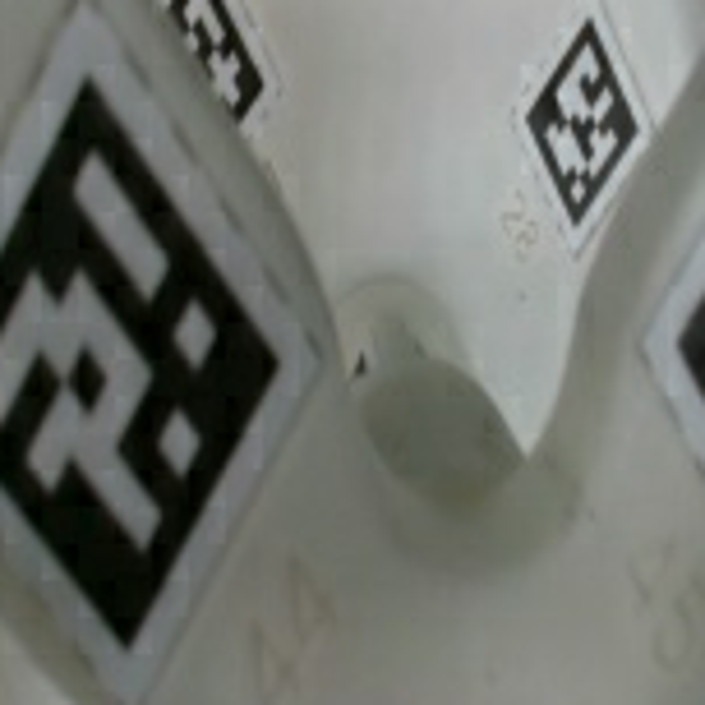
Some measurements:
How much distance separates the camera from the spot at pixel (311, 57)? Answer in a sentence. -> In this image, the depth of the spot at pixel (311, 57) is roughly 16.1 centimetres.
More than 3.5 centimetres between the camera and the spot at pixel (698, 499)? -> Yes.
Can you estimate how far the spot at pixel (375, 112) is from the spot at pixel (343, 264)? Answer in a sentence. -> The Euclidean distance from the spot at pixel (343, 264) to the spot at pixel (375, 112) measures 2.0 centimetres.
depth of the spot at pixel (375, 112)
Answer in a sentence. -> The spot at pixel (375, 112) appears at a camera distance of 16.2 centimetres.
